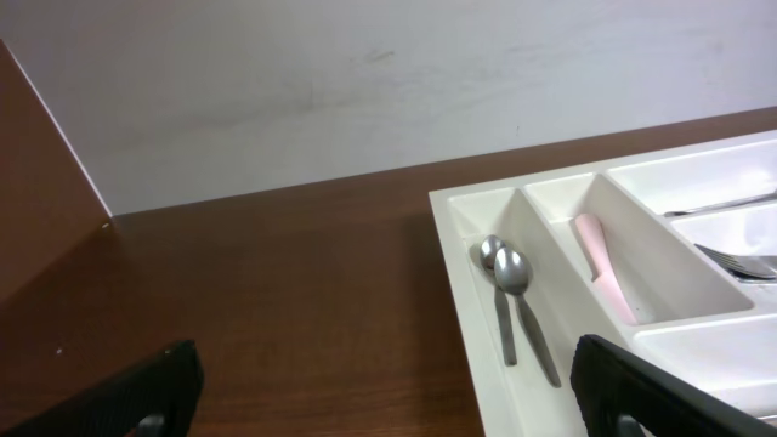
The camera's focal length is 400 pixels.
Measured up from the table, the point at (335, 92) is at 132 mm.
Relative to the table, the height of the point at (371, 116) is 87 mm.
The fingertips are 169 mm off the table.
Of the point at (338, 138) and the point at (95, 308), the point at (338, 138) is higher.
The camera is 244 mm above the table.
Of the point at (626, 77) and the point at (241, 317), the point at (626, 77) is higher.
